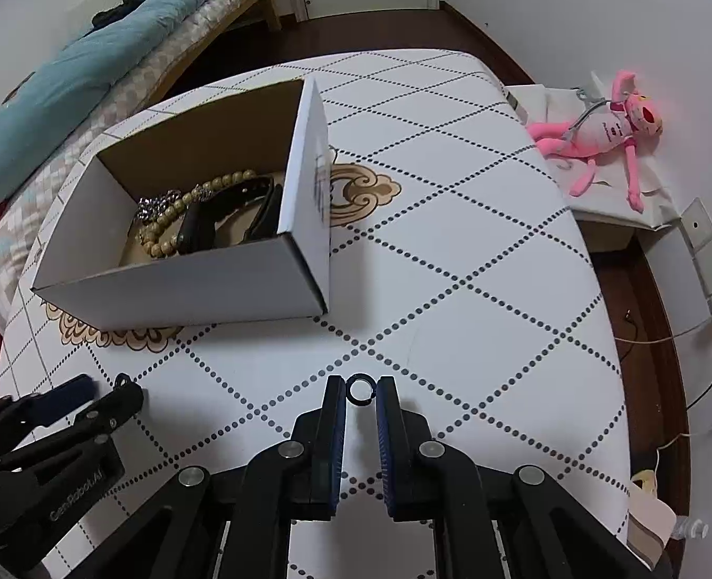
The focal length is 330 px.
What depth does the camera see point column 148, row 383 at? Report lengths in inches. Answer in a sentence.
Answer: Relative to the camera, point column 148, row 383 sits at a depth of 6.4 inches.
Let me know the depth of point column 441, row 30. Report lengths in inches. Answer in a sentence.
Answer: The camera is separated from point column 441, row 30 by 50.7 inches.
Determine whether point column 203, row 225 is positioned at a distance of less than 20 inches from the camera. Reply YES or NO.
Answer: YES.
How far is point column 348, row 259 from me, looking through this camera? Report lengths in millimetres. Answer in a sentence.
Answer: The estimated depth of point column 348, row 259 from the camera is 182 millimetres.
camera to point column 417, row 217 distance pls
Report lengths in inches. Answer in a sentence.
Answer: Looking through the camera, point column 417, row 217 is about 7.4 inches away.
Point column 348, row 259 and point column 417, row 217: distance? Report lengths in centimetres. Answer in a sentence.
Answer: The Euclidean distance from point column 348, row 259 to point column 417, row 217 measures 4.9 centimetres.
